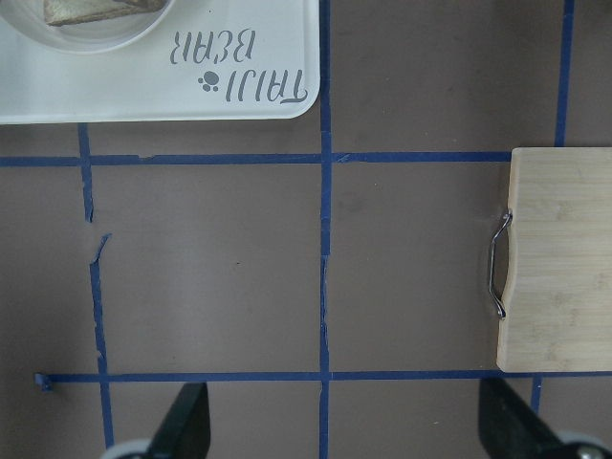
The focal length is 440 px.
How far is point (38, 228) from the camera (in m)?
0.46
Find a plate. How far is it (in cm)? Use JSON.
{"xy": [111, 33], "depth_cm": 42.7}
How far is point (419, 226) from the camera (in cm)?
46.3
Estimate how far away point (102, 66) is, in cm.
43.1
